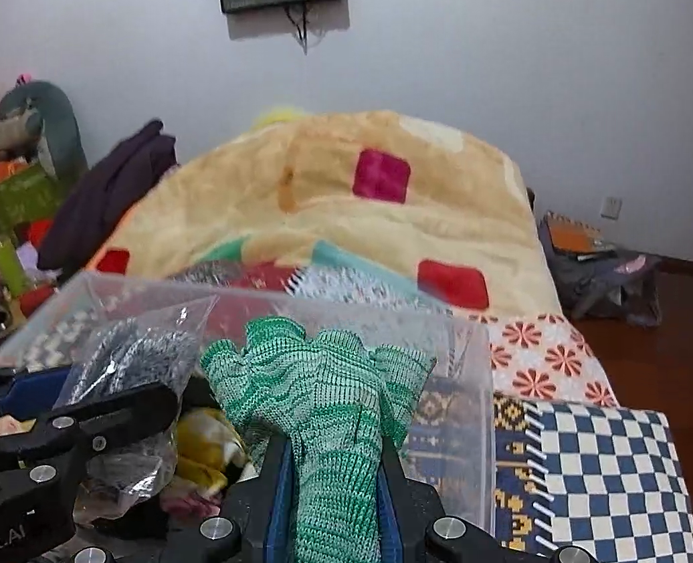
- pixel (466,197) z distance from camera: 64.1cm
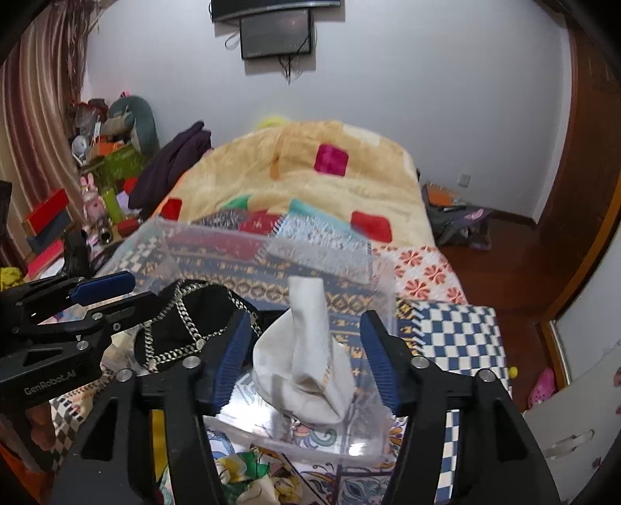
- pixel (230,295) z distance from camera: 19.8cm
